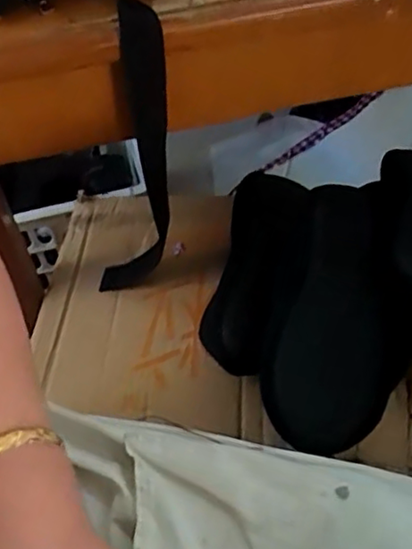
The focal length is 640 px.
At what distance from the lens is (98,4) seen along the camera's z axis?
0.452 meters

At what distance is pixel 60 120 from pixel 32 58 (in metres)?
0.068

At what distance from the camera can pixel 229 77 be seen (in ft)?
1.652

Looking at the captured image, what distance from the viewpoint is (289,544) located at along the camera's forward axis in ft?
1.050

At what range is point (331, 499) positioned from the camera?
33.2 centimetres

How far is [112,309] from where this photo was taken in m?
0.649

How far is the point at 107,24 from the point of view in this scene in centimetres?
44.8

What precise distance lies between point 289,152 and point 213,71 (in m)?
0.549

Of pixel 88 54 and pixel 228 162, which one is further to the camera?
pixel 228 162

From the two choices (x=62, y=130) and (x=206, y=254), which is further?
(x=206, y=254)

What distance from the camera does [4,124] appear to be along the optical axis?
0.501 metres

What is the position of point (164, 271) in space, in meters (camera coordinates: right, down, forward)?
(-0.042, -0.004, 0.666)

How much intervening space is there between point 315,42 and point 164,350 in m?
0.304

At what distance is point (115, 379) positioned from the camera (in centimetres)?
60.3

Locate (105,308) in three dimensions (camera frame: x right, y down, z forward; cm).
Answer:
(-10.0, 3.4, 65.2)

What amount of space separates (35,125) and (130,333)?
21.8 centimetres

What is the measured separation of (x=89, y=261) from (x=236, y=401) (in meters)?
0.226

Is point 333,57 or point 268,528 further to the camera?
point 333,57

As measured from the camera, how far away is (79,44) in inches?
17.59

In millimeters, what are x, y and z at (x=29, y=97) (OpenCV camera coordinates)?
(-133, -134, 482)

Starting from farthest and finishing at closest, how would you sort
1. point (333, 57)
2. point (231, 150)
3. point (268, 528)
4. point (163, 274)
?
point (231, 150)
point (163, 274)
point (333, 57)
point (268, 528)

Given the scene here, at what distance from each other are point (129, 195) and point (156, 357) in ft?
0.831

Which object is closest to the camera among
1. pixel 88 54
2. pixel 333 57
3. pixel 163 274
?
pixel 88 54
